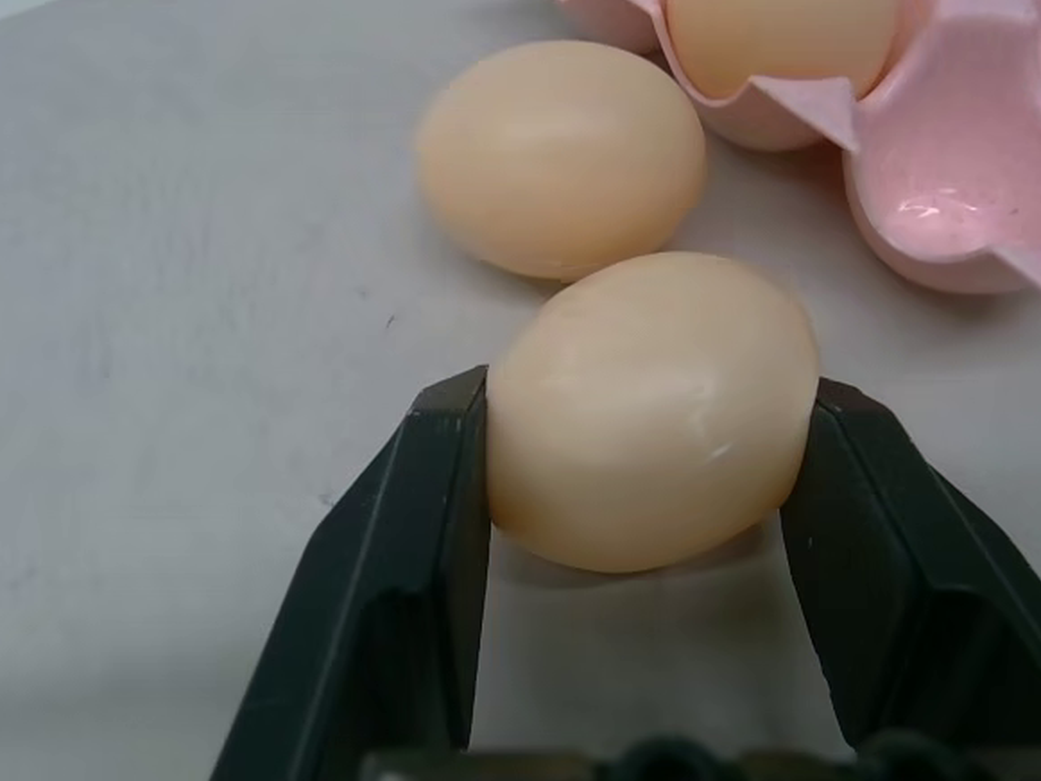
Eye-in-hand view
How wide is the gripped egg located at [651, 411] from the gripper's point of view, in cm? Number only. 3.9
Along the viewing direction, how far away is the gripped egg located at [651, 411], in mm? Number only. 80
